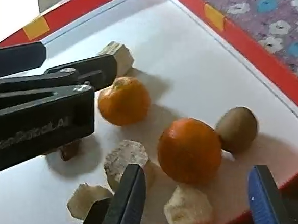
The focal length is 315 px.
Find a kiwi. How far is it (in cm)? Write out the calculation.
Location: (238, 129)
Edge pixels: (222, 115), (252, 145)
Apparent size = √((252 - 222)² + (145 - 115)²) = 42 px
Real size ≈ 2.3 cm
Depth = focal length × real size / apparent size = 315 × 2.3 / 42 = 17.2 cm
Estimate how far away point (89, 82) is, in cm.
14.8
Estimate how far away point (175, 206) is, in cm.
15.1
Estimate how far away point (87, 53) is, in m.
0.27
